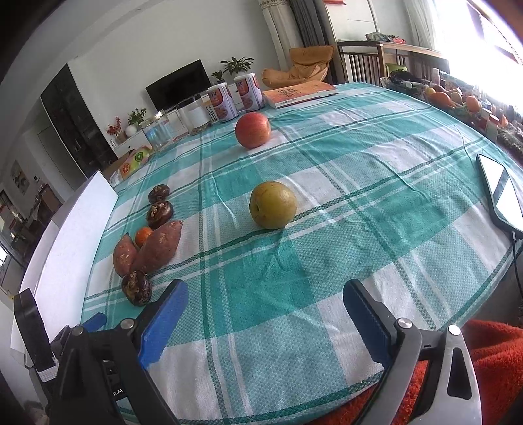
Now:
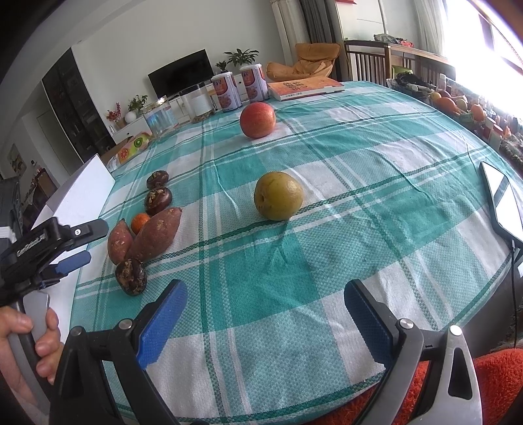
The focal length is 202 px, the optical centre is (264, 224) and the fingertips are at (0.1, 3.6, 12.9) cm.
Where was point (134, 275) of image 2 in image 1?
[139, 287]
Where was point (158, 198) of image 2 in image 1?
[159, 212]
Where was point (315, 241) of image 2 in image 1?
[310, 247]
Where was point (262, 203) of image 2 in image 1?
[257, 213]
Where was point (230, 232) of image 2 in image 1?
[228, 242]
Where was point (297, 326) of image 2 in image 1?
[294, 330]
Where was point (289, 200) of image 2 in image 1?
[283, 209]
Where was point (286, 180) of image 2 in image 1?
[279, 189]
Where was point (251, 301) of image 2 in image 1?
[250, 307]
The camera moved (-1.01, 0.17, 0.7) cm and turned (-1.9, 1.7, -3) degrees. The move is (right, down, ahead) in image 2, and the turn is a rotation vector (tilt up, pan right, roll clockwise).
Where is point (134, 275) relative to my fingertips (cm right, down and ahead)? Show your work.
In image 1: (139, 287)
Lens distortion: too large to triangulate
Estimated depth: about 17.5 cm
Right of the camera: about -13.7 cm
Down from the camera: about 5.4 cm
From the fingertips = (right, down, depth) - fingertips = (-13.7, 5.4, 17.5) - (0.1, 3.6, 12.9) = (-13.8, 1.8, 4.6) cm
Between the fingers? no
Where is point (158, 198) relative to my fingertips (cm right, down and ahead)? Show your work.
In image 1: (159, 212)
Lens distortion: too large to triangulate
Estimated depth: about 25.7 cm
Right of the camera: about -15.1 cm
Down from the camera: about -3.7 cm
From the fingertips = (right, down, depth) - fingertips = (-15.1, -3.7, 25.7) - (0.1, 3.6, 12.9) = (-15.2, -7.3, 12.8) cm
Between the fingers? no
